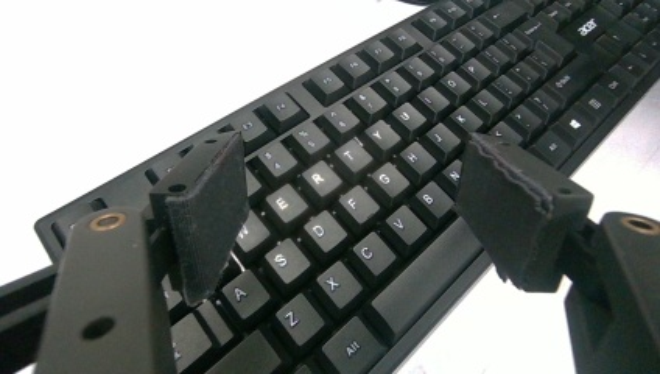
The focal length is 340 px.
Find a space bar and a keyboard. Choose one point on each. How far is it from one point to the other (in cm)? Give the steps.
Space bar: at (403, 299), depth ~ 12.8 cm
Keyboard: at (360, 259), depth ~ 13.3 cm
Gap across the image ~ 2.2 cm
Depth gap = 13.3 - 12.8 = 0.5 cm
Distance = sqrt(gap across the image**2 + depth gap**2) = sqrt(2.2**2 + 0.5**2) = 2.3 cm
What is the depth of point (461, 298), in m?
0.149
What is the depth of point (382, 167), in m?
0.152
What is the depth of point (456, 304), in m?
0.148
